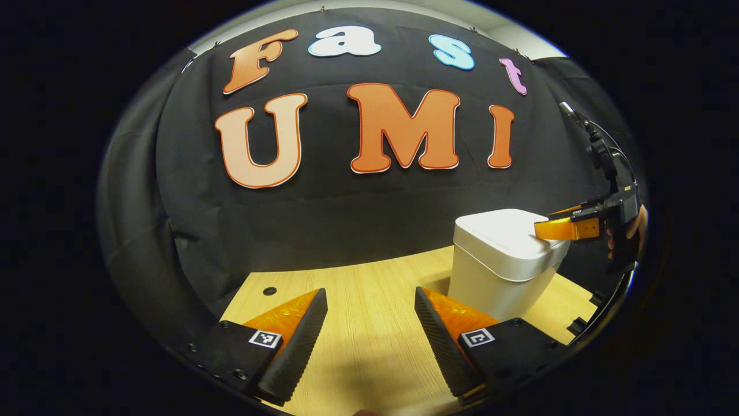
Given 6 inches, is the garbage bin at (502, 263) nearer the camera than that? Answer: No.
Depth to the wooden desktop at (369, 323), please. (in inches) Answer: 15
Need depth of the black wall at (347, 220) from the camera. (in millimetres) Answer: 572
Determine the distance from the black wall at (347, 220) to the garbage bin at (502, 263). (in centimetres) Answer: 45
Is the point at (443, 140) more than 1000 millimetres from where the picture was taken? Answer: No.
